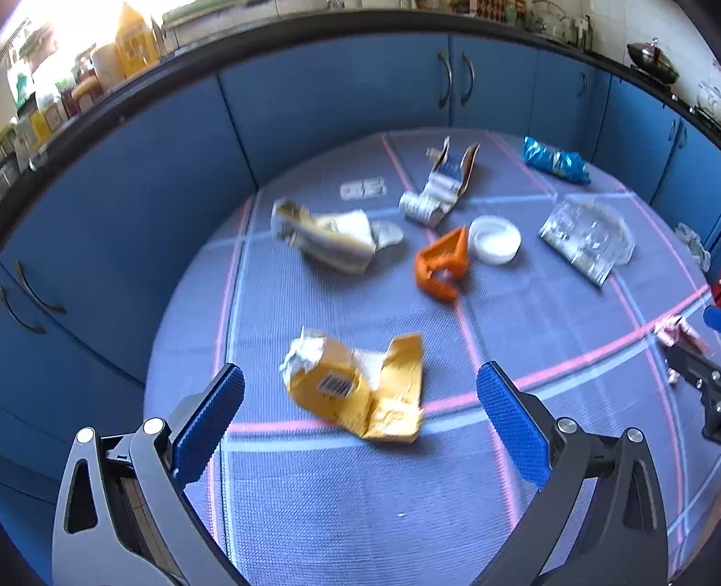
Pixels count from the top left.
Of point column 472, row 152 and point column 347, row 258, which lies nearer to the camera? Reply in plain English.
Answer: From the camera's viewpoint, the closer of point column 472, row 152 and point column 347, row 258 is point column 347, row 258.
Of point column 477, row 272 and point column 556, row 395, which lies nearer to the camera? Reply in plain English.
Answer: From the camera's viewpoint, the closer of point column 477, row 272 and point column 556, row 395 is point column 556, row 395.
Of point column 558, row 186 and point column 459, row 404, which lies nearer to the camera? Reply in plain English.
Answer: From the camera's viewpoint, the closer of point column 558, row 186 and point column 459, row 404 is point column 459, row 404.
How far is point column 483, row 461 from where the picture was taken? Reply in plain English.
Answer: The distance between the camera and point column 483, row 461 comes out to 4.7 inches.
